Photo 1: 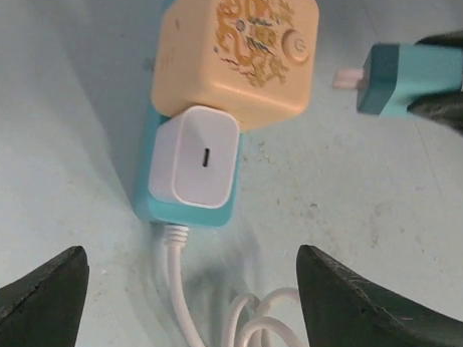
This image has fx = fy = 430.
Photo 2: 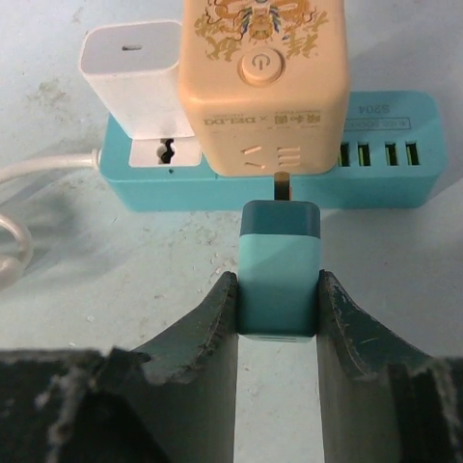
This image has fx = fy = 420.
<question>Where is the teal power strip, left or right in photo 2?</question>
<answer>right</answer>
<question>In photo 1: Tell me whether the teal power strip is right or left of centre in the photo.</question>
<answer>left</answer>
